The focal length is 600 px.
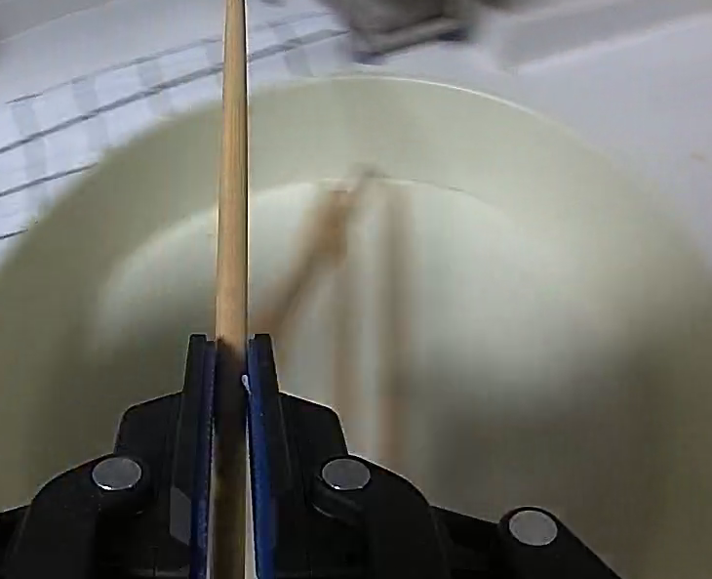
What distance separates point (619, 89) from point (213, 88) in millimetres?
286

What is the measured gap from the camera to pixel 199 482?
8.1cm

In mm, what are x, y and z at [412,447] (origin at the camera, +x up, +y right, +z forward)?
(-61, 23, 228)

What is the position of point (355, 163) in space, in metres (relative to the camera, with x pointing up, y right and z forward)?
(0.062, 0.000, 0.297)

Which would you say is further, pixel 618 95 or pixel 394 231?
pixel 618 95

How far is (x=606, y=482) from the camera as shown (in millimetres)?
216

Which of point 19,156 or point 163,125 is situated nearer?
point 163,125

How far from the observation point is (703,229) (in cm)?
31.2

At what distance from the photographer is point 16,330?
0.221m

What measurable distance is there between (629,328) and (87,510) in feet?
0.794

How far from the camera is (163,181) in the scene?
268mm

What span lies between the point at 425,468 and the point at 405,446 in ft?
0.040

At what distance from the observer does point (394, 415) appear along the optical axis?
0.773 feet

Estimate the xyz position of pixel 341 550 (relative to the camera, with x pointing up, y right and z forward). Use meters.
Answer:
(-0.035, -0.001, 0.076)

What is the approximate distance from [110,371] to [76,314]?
0.110 ft

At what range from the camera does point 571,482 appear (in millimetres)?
217

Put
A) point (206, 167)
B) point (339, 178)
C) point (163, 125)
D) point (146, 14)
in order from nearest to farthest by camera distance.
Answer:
point (163, 125), point (206, 167), point (339, 178), point (146, 14)

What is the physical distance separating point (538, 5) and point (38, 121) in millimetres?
359

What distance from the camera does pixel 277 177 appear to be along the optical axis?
29.6cm

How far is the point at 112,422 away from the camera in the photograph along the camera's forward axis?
0.234 metres

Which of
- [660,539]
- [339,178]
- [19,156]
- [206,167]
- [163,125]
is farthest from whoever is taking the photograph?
[19,156]

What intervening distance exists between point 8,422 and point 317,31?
11.87 inches

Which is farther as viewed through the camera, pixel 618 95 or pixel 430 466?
pixel 618 95
